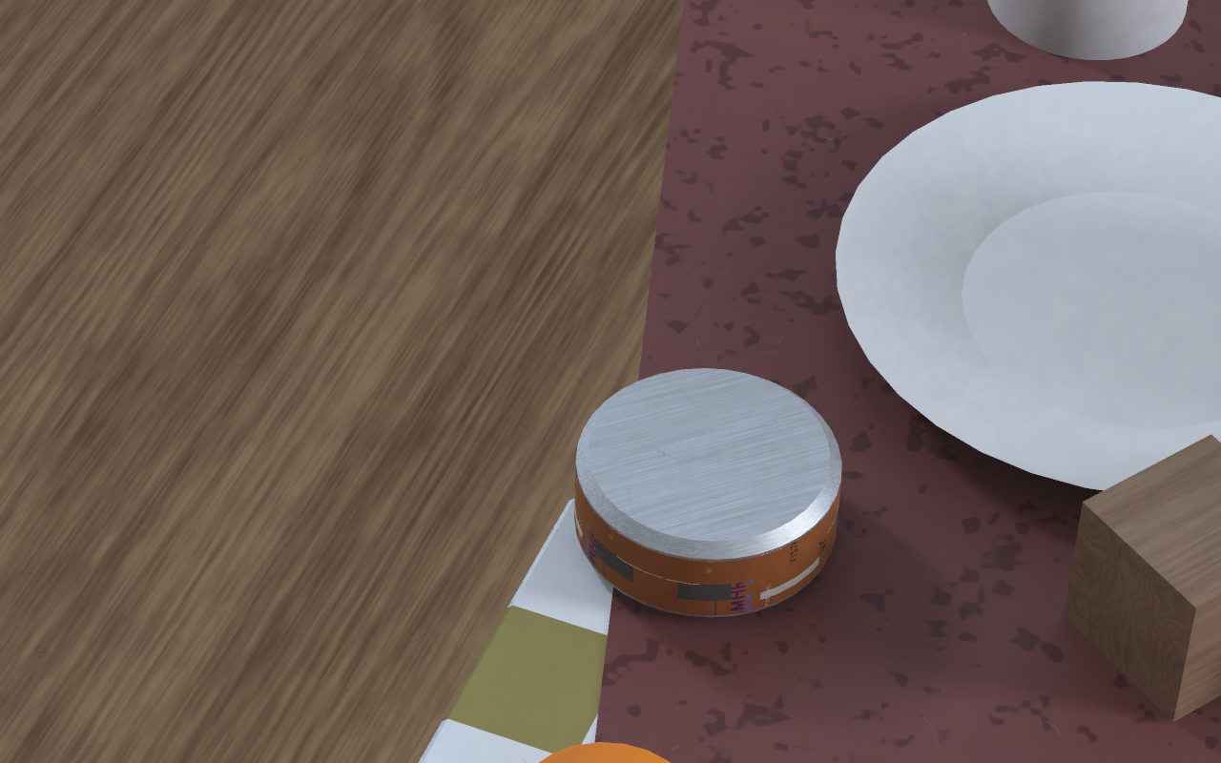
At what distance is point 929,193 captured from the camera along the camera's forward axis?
4.278ft

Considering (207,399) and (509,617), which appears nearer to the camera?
(509,617)

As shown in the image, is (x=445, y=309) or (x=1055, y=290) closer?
(x=1055, y=290)

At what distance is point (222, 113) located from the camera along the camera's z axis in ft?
8.684

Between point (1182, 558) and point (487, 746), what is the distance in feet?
0.721

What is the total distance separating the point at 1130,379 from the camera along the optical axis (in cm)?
125.2

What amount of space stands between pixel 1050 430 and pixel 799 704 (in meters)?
0.141

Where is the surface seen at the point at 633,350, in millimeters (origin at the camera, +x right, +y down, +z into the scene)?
(16, -21, 2483)

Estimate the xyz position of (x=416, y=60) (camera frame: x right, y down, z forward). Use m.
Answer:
(-0.141, -0.233, 2.694)

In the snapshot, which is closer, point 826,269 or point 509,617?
point 509,617

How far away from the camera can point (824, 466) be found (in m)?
1.176

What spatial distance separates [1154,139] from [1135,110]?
1.4 centimetres

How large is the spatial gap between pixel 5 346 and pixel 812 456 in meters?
1.376

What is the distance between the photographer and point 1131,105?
1336mm

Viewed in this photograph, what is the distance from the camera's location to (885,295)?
4.148 ft

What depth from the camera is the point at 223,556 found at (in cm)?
234.1

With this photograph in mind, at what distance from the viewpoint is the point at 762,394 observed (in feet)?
3.931

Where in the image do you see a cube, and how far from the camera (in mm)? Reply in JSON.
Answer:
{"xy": [1155, 578], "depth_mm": 1125}
